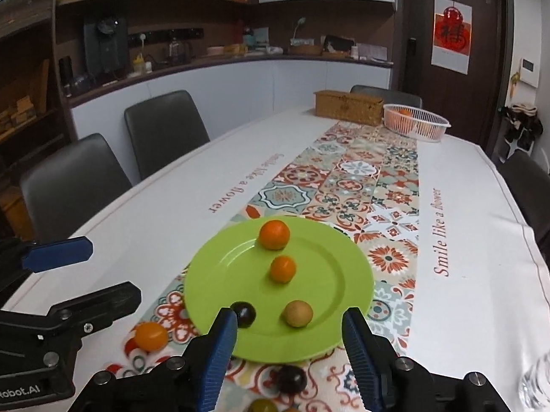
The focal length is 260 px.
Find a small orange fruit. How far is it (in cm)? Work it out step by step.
Location: (275, 233)
Opposite edges: (259, 231), (289, 237)
Size in the image = sqrt((289 - 259)^2 + (237 - 231)^2) = 31 px
Physical size: about 3.9 cm
Depth = focal length * physical size / size in the image = 260 * 3.9 / 31 = 32.7 cm
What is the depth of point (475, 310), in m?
0.273
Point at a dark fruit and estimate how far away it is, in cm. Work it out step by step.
Location: (244, 311)
Opposite edges: (239, 301), (249, 325)
Size in the image = sqrt((249 - 239)^2 + (325 - 301)^2) = 26 px
Physical size: about 2.7 cm
Depth = focal length * physical size / size in the image = 260 * 2.7 / 26 = 27.0 cm
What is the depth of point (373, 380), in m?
0.074
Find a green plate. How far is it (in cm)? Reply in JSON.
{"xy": [228, 271], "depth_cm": 32.4}
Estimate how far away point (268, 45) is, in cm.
182.6
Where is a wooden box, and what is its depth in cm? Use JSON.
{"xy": [340, 105], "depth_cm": 88.1}
